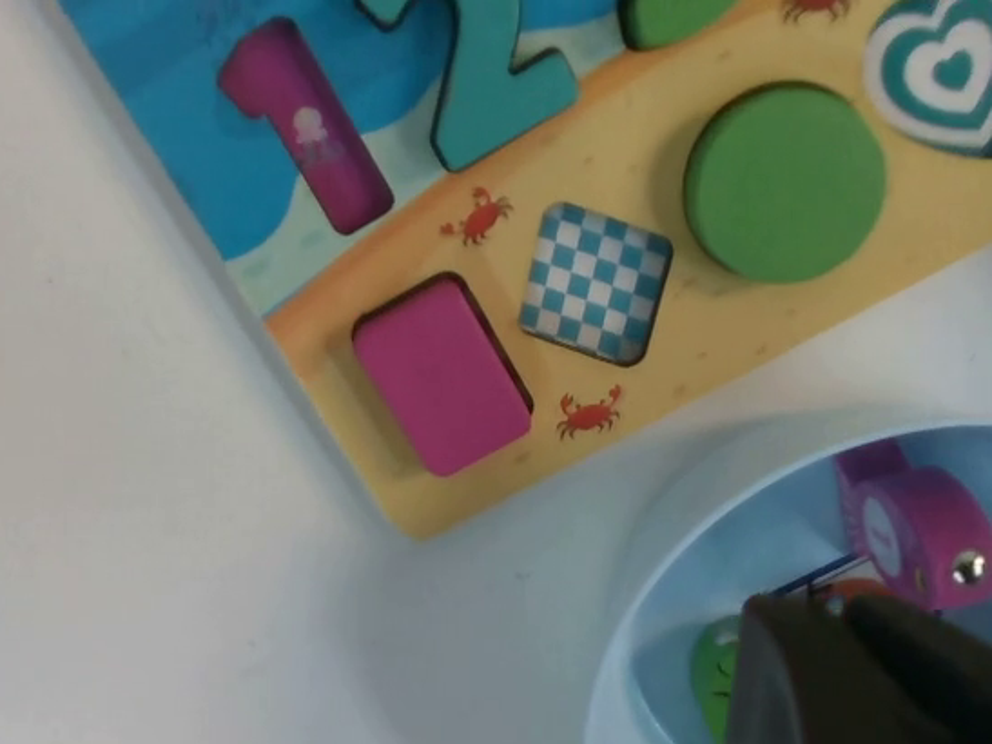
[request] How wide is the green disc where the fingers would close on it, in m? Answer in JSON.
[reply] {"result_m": 0.03}
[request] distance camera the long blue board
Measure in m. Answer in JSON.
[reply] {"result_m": 0.20}
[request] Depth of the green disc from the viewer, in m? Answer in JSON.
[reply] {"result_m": 0.19}
